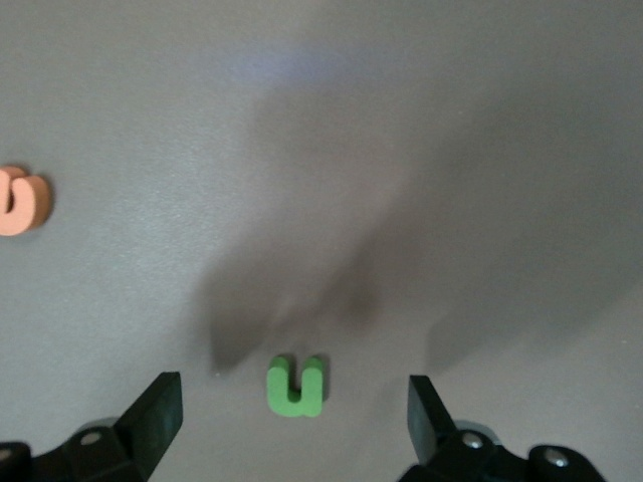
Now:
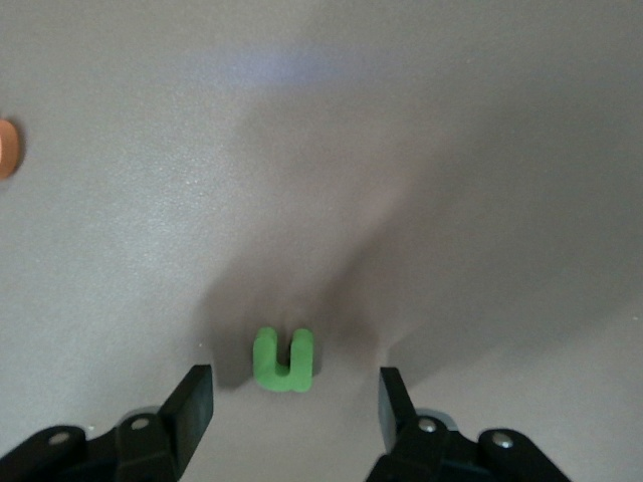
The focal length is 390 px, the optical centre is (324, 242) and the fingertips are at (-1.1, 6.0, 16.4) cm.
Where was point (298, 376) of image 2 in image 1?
[309, 403]
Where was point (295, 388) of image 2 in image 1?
[308, 413]
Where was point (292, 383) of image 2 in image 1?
[304, 408]
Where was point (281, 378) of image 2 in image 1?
[293, 404]
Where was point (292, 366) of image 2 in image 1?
[303, 392]
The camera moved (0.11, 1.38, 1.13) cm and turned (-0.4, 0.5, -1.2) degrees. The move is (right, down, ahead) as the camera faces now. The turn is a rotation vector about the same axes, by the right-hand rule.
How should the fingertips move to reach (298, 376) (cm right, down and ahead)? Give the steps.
Same point in image 1: (309, 403)
Lens distortion: small
Corrected for the turn = (309, 403) rotated by (0.4, -0.5, 1.2) degrees = (302, 400)
Shift in y = 400 - 376 = 24 px
Pixels from centre = 400 - 242 = 158 px
Depth = (focal length * move down - pixels from centre * move ahead) / shift = (390 * 1.38 - 158 * 1.13) / 24 = (538.2 - 178.54) / 24 = 359.66 / 24 = 15.0 cm
Right of the camera = (x - centre x) * depth / focal length = (298 - 324) * 15.0 / 390 = -1.0 cm
Down from the camera = (y - centre y) * depth / focal length = (376 - 242) * 15.0 / 390 = 5.2 cm
From the fingertips = (right, down, depth) - fingertips = (-1.0, 5.2, 15.0) - (-1.1, 6.0, 16.4) = (0.1, -0.8, -1.4) cm
Is that point where the fingertips would close? yes
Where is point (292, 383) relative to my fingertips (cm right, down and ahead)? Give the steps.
Same point in image 1: (304, 408)
Lens distortion: small, but there's too little parallax to triangulate reliably
Estimated depth ≈ 15.4 cm
Right of the camera = (x - centre x) * depth / focal length = (292 - 324) * 15.4 / 390 = -1.3 cm
Down from the camera = (y - centre y) * depth / focal length = (383 - 242) * 15.4 / 390 = 5.6 cm
From the fingertips = (right, down, depth) - fingertips = (-1.3, 5.6, 15.4) - (-1.1, 6.0, 16.4) = (-0.2, -0.4, -1.0) cm
Is that point where the fingertips would close? yes
